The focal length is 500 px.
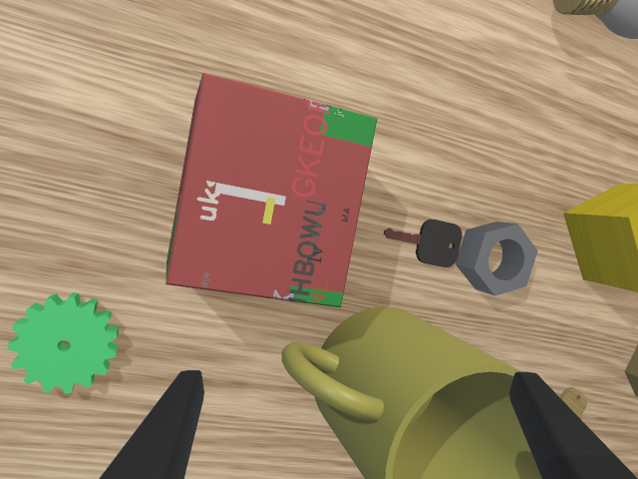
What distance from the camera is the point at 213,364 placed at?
0.27m

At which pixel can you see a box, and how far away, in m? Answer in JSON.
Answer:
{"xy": [268, 195], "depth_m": 0.205}

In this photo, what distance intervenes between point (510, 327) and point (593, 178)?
0.372 ft

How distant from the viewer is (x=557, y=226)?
327 mm

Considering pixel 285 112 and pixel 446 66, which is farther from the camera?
pixel 446 66

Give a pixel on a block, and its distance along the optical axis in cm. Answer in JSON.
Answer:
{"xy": [607, 237], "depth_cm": 30.1}

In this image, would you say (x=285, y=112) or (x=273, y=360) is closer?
(x=285, y=112)

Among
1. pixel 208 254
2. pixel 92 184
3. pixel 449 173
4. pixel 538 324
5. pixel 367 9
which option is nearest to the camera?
pixel 208 254

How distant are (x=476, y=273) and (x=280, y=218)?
13.9 centimetres

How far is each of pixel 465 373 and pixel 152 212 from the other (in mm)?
167

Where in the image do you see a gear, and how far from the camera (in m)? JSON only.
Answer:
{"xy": [57, 355], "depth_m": 0.238}

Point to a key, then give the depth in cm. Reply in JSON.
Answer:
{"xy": [433, 241], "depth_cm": 29.8}

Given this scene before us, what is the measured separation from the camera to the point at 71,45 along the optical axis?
0.24 meters

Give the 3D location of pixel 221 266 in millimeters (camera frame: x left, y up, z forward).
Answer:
(39, -11, 202)

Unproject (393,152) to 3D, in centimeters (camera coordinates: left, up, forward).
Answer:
(-4.3, 5.0, 28.9)

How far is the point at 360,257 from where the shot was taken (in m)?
0.29

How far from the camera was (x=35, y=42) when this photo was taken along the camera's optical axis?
0.23 m

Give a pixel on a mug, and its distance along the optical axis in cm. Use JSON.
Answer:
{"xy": [399, 384], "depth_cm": 20.8}

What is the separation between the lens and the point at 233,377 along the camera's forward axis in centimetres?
27.5

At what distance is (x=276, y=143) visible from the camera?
0.20 m

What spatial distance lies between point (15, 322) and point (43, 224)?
48mm

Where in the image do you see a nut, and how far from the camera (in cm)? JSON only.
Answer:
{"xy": [509, 264], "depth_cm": 30.8}

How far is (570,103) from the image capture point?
32.0cm
